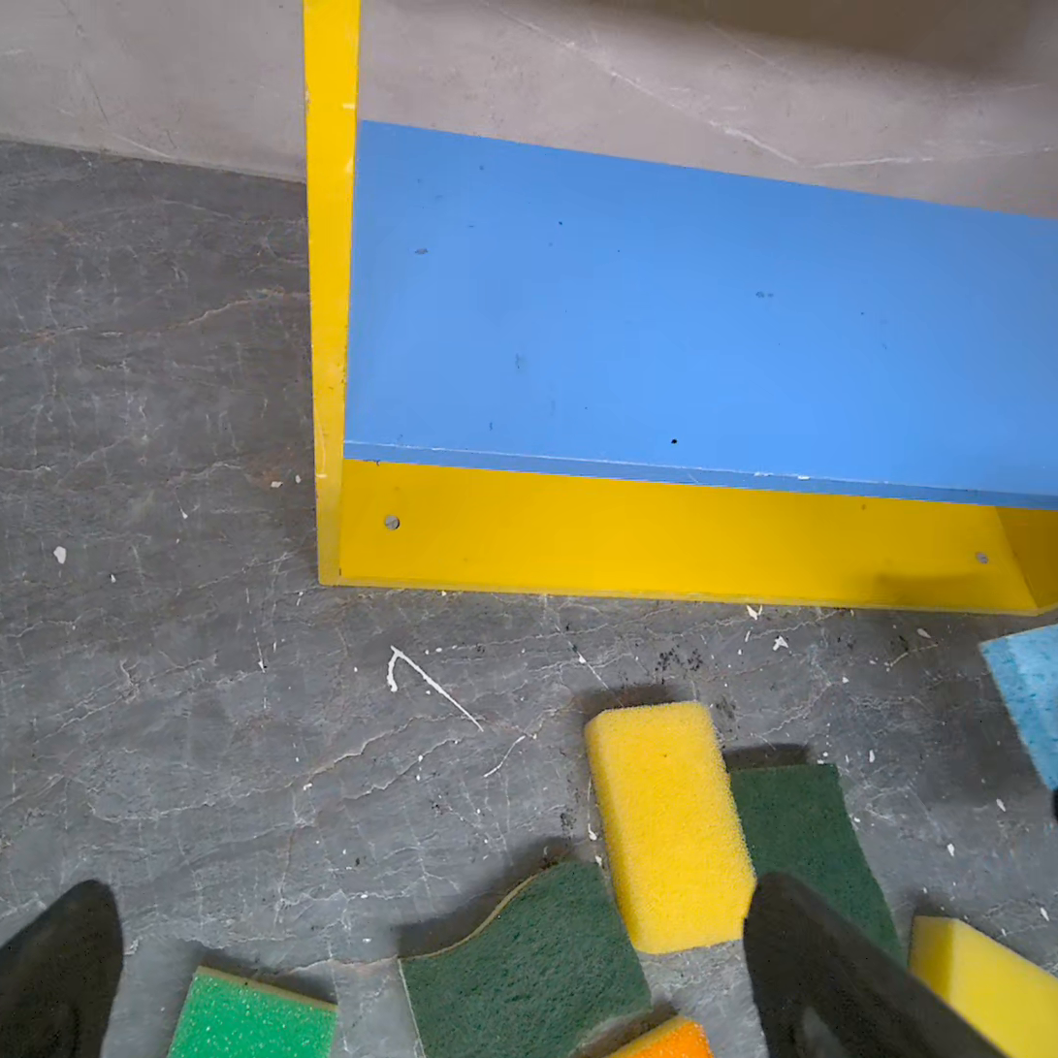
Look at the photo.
<question>With x set to the yellow sponge at [661, 782]'s center column, would img[:, x:] contain the bright green sponge at [247, 1056]'s center?</question>
<answer>no</answer>
<question>Suppose this picture is shown in an ordinary, unmirrored preview. Does the bright green sponge at [247, 1056] appear on the right or left side of the yellow sponge at [661, 782]?</question>
<answer>left</answer>
